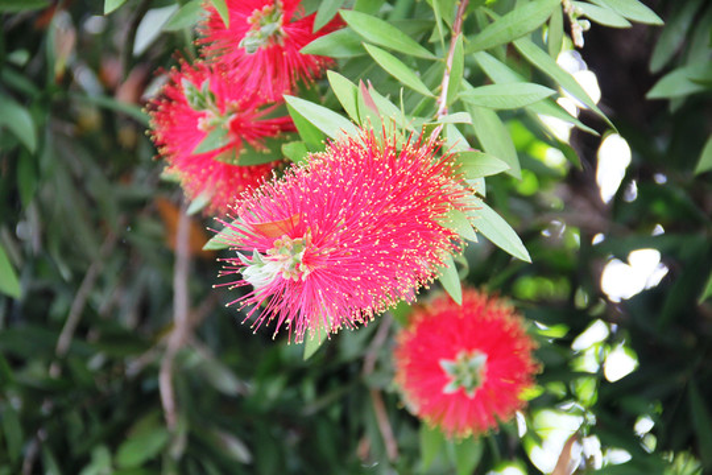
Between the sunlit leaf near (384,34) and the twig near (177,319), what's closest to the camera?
sunlit leaf

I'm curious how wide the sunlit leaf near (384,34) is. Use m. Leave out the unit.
0.008

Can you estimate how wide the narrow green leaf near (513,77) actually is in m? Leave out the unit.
0.010

